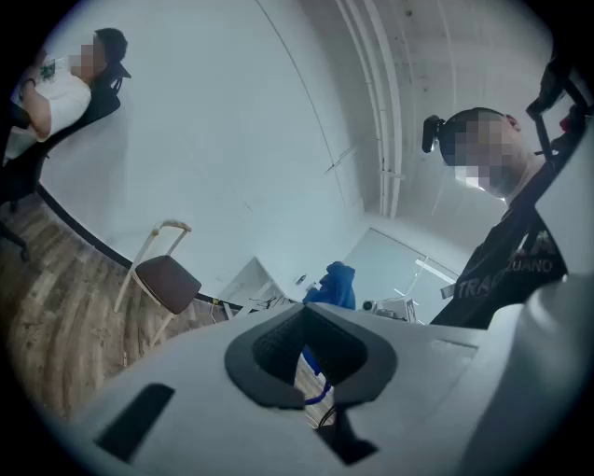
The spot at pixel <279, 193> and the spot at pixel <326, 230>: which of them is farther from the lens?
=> spot at pixel <326, 230>
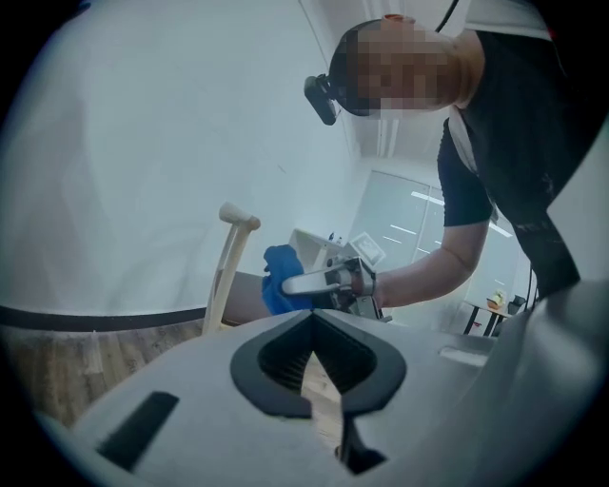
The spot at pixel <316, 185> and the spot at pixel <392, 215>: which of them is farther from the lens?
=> spot at pixel <392, 215>
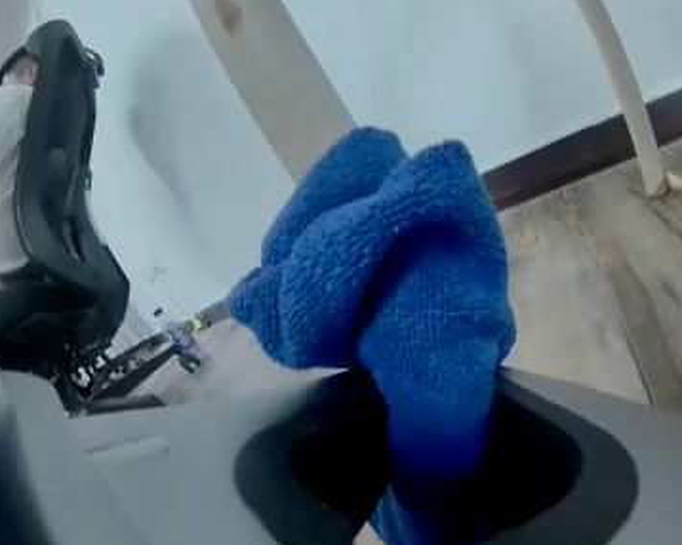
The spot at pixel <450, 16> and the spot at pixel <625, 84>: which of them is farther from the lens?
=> spot at pixel <450, 16>
